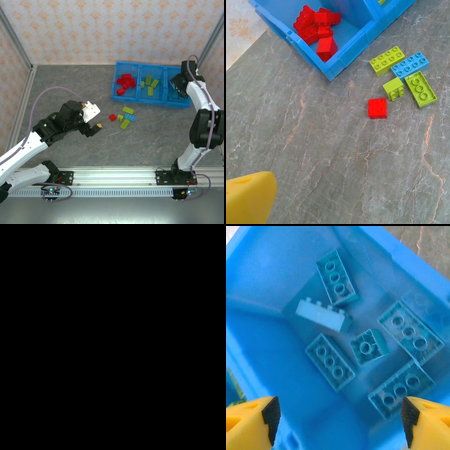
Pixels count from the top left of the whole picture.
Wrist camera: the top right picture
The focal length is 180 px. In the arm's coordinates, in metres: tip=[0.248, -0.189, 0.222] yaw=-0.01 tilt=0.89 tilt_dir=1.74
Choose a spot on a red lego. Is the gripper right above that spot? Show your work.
Red lego: at (377, 108)
Where the gripper would land: (397, 188)
Gap right in the image ≈ -0.022 m
Gap up in the image ≈ 0.131 m
Image right, in the arm's axes = (cos(yaw), sin(yaw)) = (cos(-0.01), sin(-0.01)) = (1.000, -0.010)
Image up, in the arm's axes = (-sin(yaw), cos(yaw)) = (0.010, 1.000)
Move = gap right * image right + gap up * image up = -0.022 * (1.000, -0.010) + 0.131 * (0.010, 1.000) = (-0.021, 0.131) m
New position = tip + move = (0.248, -0.189) + (-0.021, 0.131) = (0.227, -0.058) m
Distance to move = sqrt((-0.021)^2 + 0.131^2) = 0.133 m
Lined up (within 0.02 m)? 0.133 >= 0.02, so no
